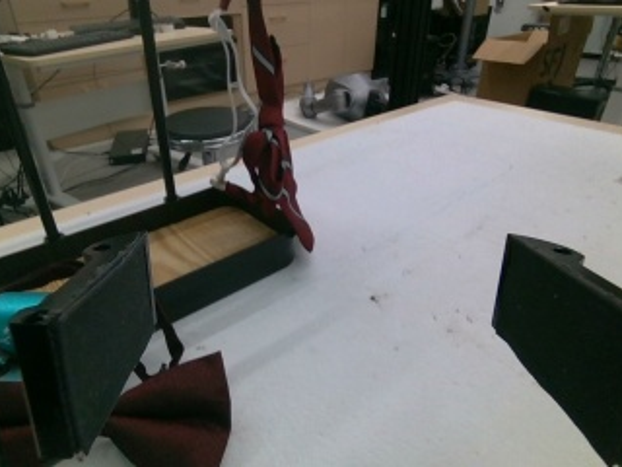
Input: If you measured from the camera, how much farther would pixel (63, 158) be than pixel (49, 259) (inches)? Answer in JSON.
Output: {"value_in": 74.0}
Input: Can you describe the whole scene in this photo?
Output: Two black gripper fingers reach over a white tabletop, with a dark red bow tie near the left finger. A black stand with a wooden base panel sits on the left of the table, and a dark red striped tie hangs beside it. Behind the table are a round black stool, a desk with a keyboard, wooden drawers and a cardboard box.
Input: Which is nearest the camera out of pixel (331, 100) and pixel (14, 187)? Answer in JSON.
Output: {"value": "pixel (14, 187)"}
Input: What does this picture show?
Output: It shows a robot gripper's view of a white table in a cluttered workroom, with a striped tie hanging by a black stand and a bow tie lying nearby.
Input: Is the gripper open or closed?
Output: It is open.
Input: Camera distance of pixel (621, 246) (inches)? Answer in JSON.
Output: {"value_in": 13.4}
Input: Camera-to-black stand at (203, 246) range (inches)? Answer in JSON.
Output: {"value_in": 12.3}
